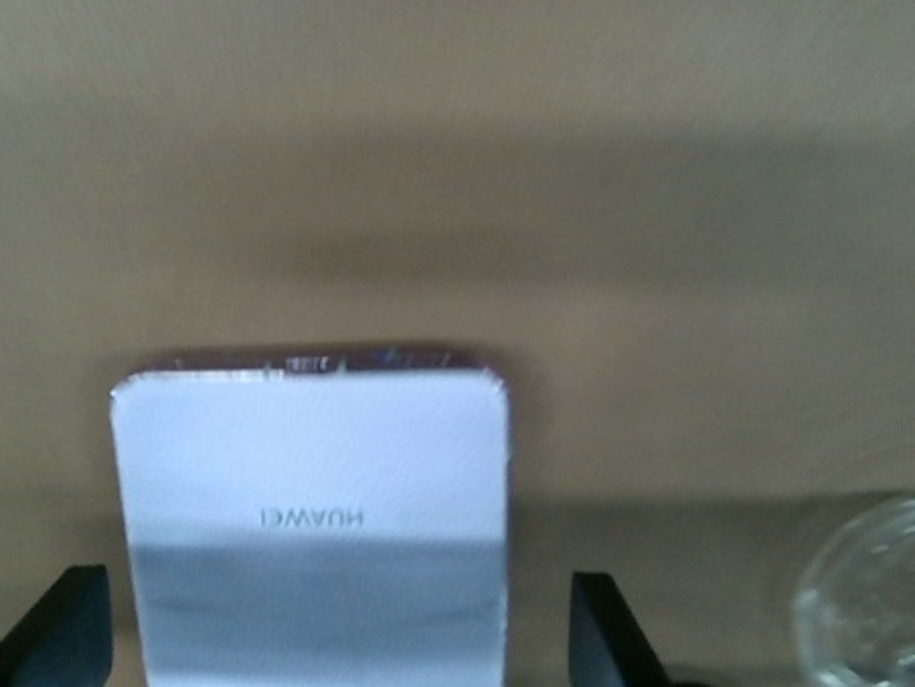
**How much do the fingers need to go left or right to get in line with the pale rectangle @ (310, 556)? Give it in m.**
Left: 0.006 m.

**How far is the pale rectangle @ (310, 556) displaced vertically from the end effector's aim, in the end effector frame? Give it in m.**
Up: 0.013 m.

